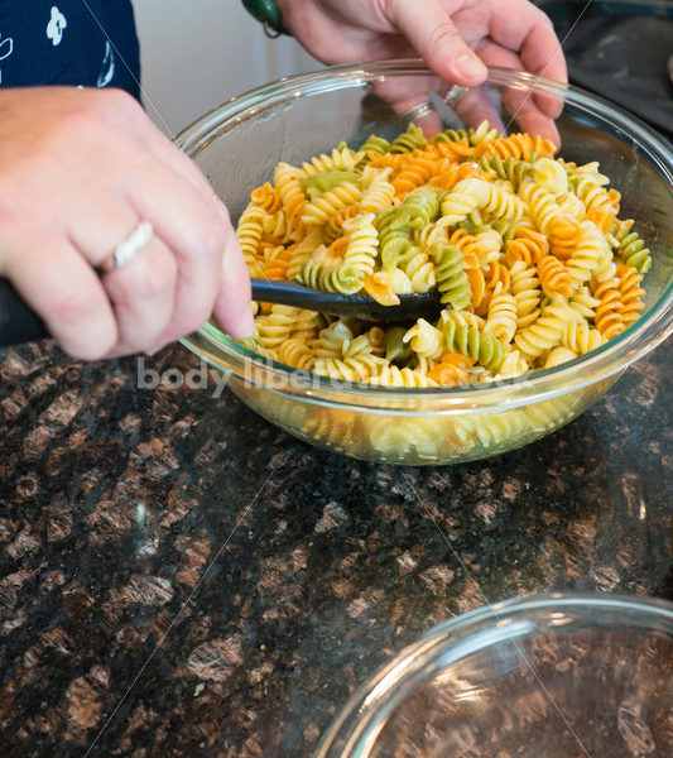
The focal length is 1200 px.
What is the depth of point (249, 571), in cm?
45.8
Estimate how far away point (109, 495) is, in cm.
48.7
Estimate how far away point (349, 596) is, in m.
0.449
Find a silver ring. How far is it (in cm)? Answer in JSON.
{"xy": [129, 248], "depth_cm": 36.1}
